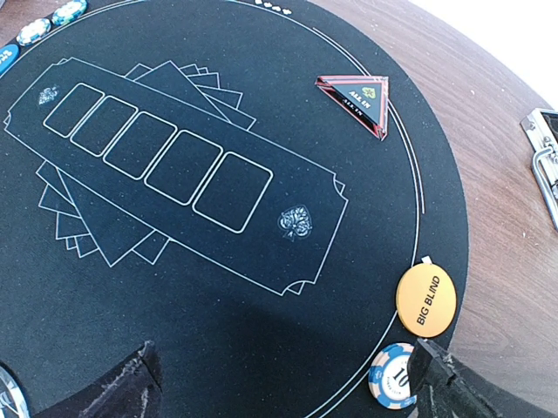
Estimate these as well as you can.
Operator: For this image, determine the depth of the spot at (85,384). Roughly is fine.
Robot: 5 in
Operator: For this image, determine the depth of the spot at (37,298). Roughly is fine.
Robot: 5 in
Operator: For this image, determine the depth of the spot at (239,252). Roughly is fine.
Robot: 6 in
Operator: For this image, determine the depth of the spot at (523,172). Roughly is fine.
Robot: 10 in
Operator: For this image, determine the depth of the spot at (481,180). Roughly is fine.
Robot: 9 in
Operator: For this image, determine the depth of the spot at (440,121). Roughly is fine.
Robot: 10 in
